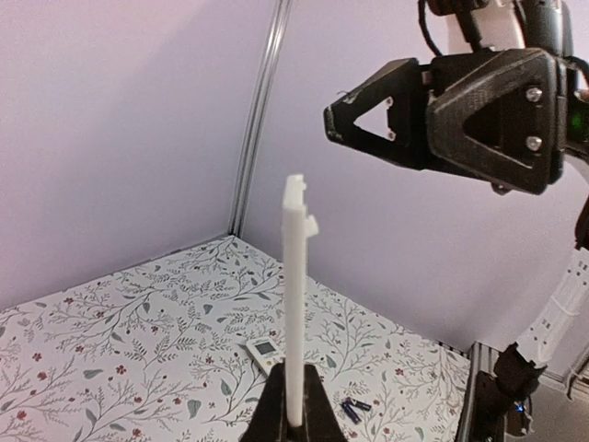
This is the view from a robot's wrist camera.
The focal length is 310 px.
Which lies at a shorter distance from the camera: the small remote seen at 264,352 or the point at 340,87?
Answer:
It looks like the small remote seen at 264,352 is nearer.
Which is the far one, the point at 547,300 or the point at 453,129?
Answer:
The point at 547,300.
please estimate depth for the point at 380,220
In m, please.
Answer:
It's about 0.710 m away.
